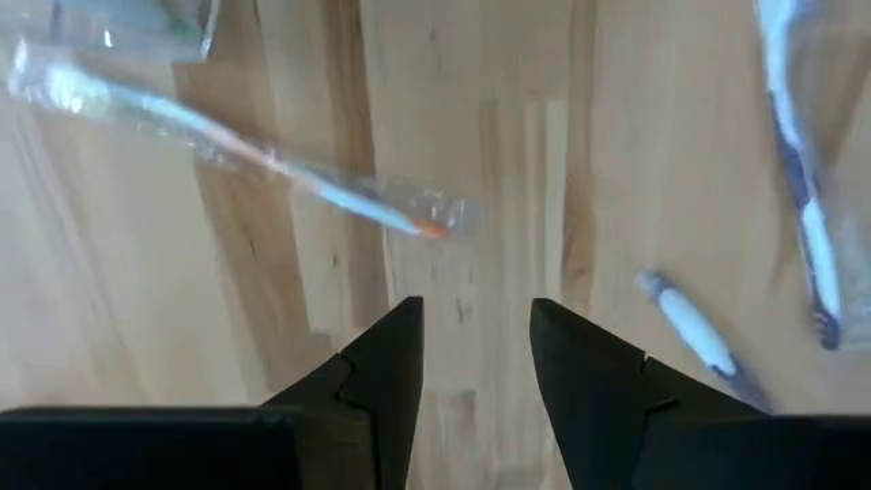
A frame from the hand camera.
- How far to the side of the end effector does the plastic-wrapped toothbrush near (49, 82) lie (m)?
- left: 0.192 metres
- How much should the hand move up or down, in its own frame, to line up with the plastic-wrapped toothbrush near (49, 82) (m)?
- up: 0.059 metres
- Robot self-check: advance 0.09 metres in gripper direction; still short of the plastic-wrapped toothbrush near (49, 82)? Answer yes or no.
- yes
